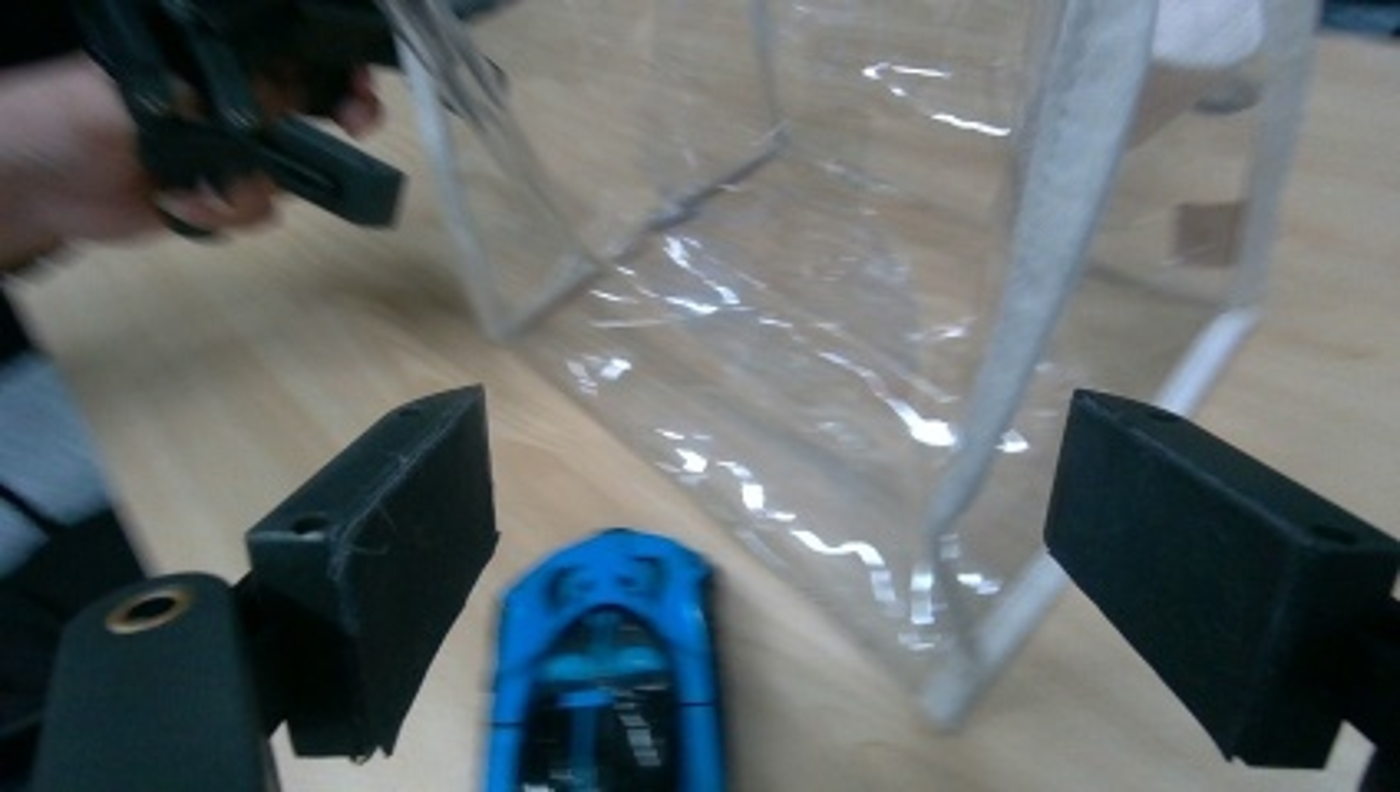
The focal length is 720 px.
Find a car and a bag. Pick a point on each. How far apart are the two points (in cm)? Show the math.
Car: at (612, 678), depth ≈ 19.6 cm
Bag: at (860, 282), depth ≈ 32.2 cm
Gap in the image plane ≈ 16.1 cm
Depth gap = 32.2 - 19.6 = 12.6 cm
Total distance = √(gap in the image plane² + depth gap²) = √(16.1² + 12.6²) = 20.4 cm
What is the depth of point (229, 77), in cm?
22.3
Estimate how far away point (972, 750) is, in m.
0.19
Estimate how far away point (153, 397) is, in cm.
34.7
